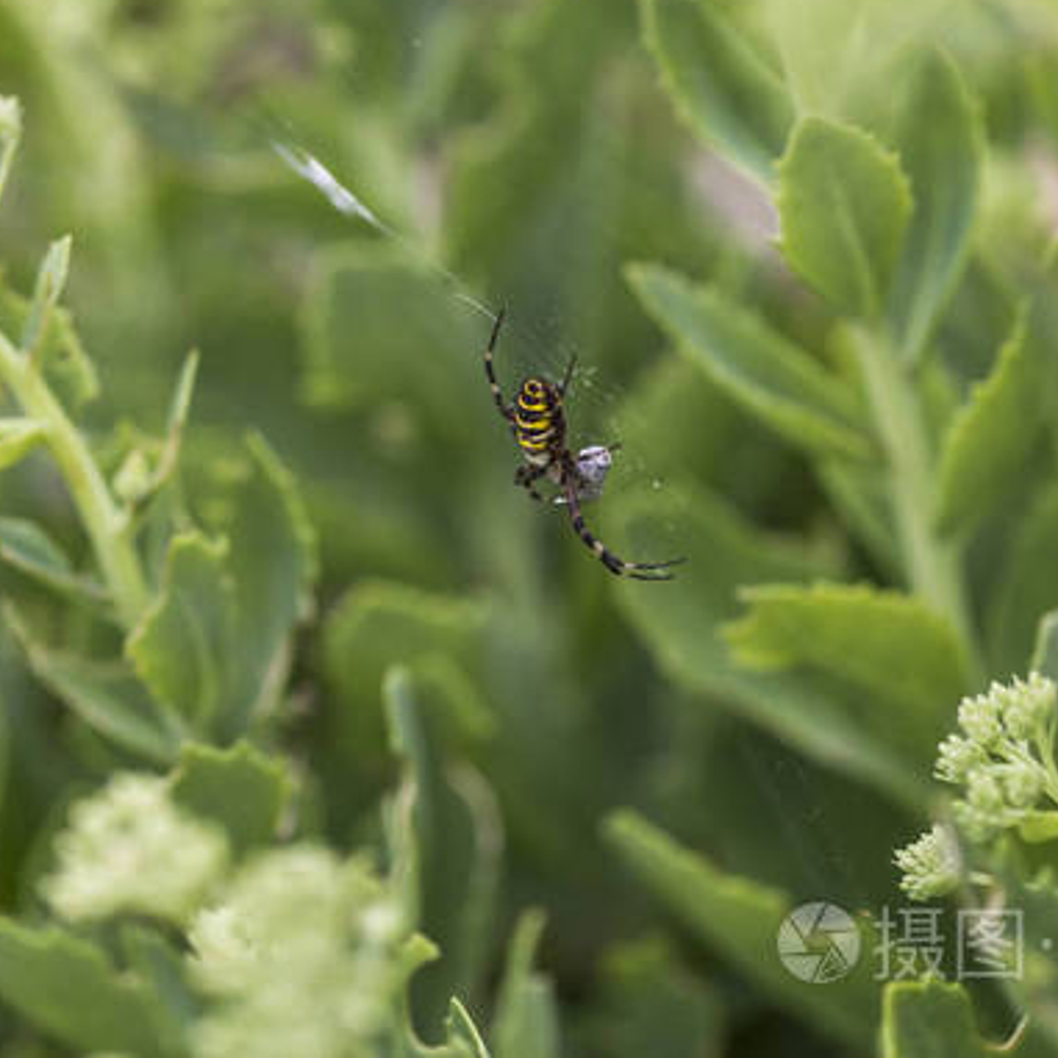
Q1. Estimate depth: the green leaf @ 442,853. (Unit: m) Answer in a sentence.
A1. It's roughly 0.38m from the lens.

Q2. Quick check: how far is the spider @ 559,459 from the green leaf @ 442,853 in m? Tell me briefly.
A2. roughly 0.05m

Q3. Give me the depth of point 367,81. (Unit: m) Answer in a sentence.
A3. The camera is 0.47m from point 367,81.

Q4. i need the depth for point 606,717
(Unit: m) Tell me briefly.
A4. Around 0.47m.

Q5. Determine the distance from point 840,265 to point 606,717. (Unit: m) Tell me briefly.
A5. Roughly 0.15m.

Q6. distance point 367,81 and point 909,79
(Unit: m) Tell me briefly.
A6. Roughly 0.13m in a straight line.

